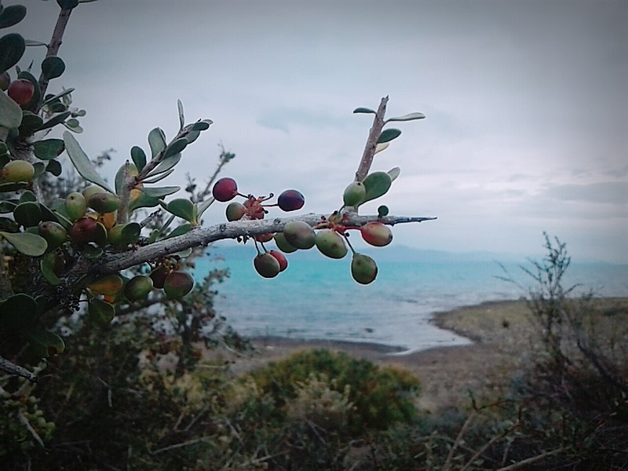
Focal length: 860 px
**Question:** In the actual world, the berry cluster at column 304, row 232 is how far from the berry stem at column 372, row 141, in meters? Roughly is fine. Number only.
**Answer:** 0.05

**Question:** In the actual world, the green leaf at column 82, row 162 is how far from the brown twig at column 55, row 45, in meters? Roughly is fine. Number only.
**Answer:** 0.06

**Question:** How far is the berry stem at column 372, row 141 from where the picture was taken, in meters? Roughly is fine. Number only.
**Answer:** 0.30

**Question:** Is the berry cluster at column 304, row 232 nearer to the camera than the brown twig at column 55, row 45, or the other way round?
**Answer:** berry cluster

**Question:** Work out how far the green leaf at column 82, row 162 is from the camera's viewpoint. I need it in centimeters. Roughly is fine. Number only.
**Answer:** 30

